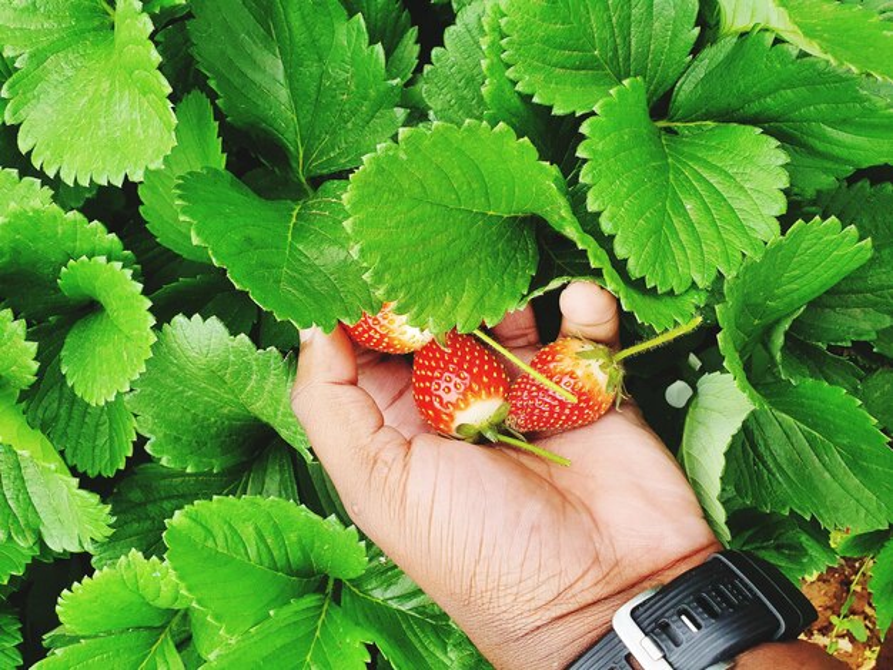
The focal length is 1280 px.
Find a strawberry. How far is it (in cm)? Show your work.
Position in the image: (577, 379)
Endpoints: (505, 419), (699, 317)
Size in pixels = sqrt((699 - 505)^2 + (419 - 317)^2) = 219 px
Real size ≈ 7.7 cm
Distance = focal length * real size / size in pixels = 1280 * 7.7 / 219 = 45.0 cm
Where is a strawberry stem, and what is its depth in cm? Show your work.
Position in the image: (525, 367)
Endpoints: (474, 331), (575, 401)
Size in pixels = sqrt((575 - 474)^2 + (401 - 331)^2) = 123 px
Real size ≈ 4.2 cm
Distance = focal length * real size / size in pixels = 1280 * 4.2 / 123 = 43.7 cm
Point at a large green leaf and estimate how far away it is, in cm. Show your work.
Position in the image: (454, 221)
Endpoints: (368, 267), (554, 167)
Size in pixels = sqrt((554 - 368)^2 + (267 - 167)^2) = 211 px
Real size ≈ 6.5 cm
Distance = focal length * real size / size in pixels = 1280 * 6.5 / 211 = 39.4 cm
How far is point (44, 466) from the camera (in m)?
0.46
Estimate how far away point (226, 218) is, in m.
0.41
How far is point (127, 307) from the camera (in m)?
0.43
